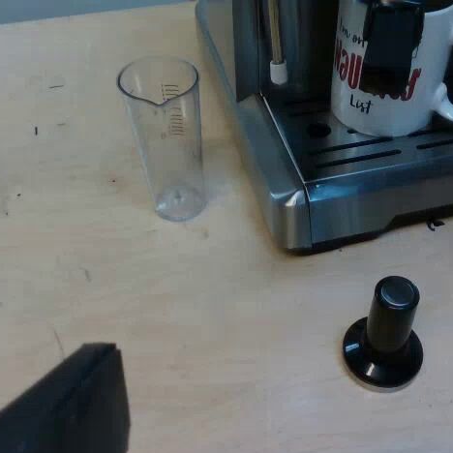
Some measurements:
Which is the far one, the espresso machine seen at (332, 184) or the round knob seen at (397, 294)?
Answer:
the espresso machine
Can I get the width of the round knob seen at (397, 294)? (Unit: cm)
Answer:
2.3 centimeters
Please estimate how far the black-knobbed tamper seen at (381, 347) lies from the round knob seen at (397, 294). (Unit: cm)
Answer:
4.2 centimeters
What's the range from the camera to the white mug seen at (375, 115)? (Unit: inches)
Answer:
16.4 inches
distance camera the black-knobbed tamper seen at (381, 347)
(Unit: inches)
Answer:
13.6 inches
